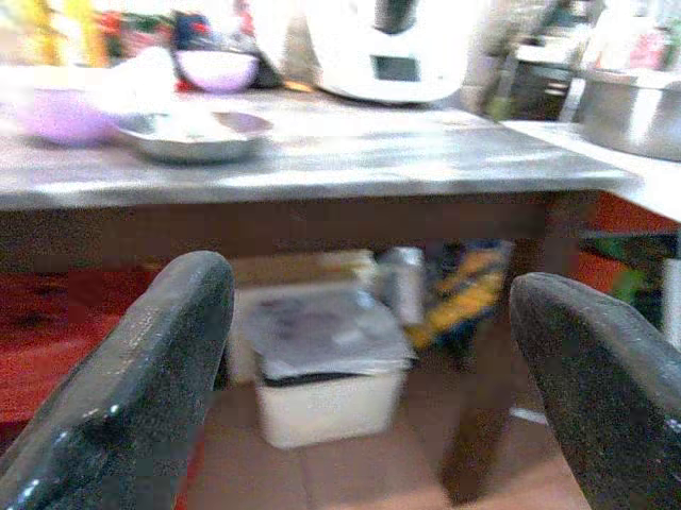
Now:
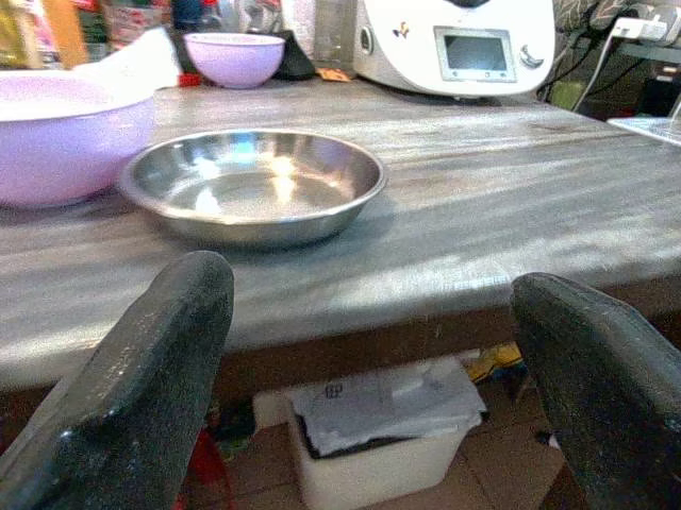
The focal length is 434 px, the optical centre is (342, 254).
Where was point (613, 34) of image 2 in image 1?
[517, 58]
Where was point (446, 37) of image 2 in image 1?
[378, 58]
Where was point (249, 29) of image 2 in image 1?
[229, 48]
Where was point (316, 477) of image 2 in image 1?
[271, 405]
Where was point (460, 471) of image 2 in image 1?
[403, 422]
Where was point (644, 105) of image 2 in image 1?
[548, 114]
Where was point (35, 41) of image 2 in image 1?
[71, 55]
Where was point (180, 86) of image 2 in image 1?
[177, 91]
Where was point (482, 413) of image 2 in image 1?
[412, 360]
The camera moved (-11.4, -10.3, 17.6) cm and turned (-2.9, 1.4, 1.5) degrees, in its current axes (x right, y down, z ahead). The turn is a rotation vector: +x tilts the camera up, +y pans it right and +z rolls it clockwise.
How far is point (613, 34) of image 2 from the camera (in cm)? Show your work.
Same point in image 1: (517, 58)
Lens distortion: small
With the camera's turn undone = (517, 58) rotated by (2.9, -1.4, -1.5) degrees = (503, 28)
Disparity in x = 503 - 613 = -110 px
Pixels from centre = 503 - 342 = 161 px
Depth = (focal length * move right - pixels from centre * move ahead) / disparity = (434 * (-11.4) - 161 * 17.6) / (-110) = (-4947.6 - 2833.6) / (-110) = -7781.2 / (-110) = 70.7 cm
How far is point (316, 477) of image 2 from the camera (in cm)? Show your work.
Same point in image 1: (271, 405)
Lens distortion: small
With the camera's turn undone = (271, 405) rotated by (2.9, -1.4, -1.5) degrees = (265, 383)
Disparity in y = 383 - 477 = -94 px
Pixels from centre = 383 - 254 = 129 px
Depth = (focal length * move down - pixels from centre * move ahead) / disparity = (434 * (-10.3) - 129 * 17.6) / (-94) = (-4470.2 - 2270.4) / (-94) = -6740.6 / (-94) = 71.7 cm
